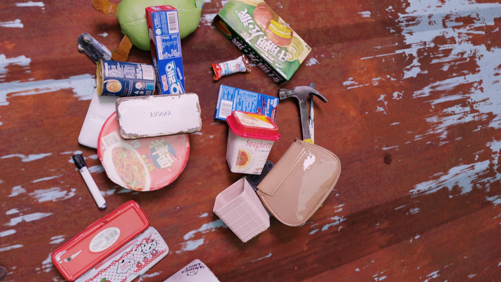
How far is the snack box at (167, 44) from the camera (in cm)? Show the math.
Opposite edges: (161, 5), (169, 94)
Real size ≈ 19.3 cm
Size in pixels = √((169 − 161)² + (94 − 5)²) = 89 px
Focal length ≈ 360 px
Depth = focal length × real size ÷ size in pixels = 360 × 19.3 ÷ 89 = 78.1 cm
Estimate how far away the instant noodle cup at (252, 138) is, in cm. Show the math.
Opposite edges: (252, 112), (252, 174)
Real size ≈ 14.5 cm
Size in pixels = 174 − 112 = 62 px
Depth = focal length × real size ÷ size in pixels = 360 × 14.5 ÷ 62 = 84.2 cm
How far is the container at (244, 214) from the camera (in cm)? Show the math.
Opposite edges: (225, 189), (257, 235)
Real size ≈ 13.2 cm
Size in pixels = √((257 − 225)² + (235 − 189)²) = 56 px
Depth = focal length × real size ÷ size in pixels = 360 × 13.2 ÷ 56 = 84.9 cm
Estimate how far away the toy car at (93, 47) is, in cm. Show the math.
Opposite edges: (80, 34), (112, 60)
Real size ≈ 9.0 cm
Size in pixels = √((112 − 80)² + (60 − 34)²) = 41 px
Depth = focal length × real size ÷ size in pixels = 360 × 9.0 ÷ 41 = 79.0 cm
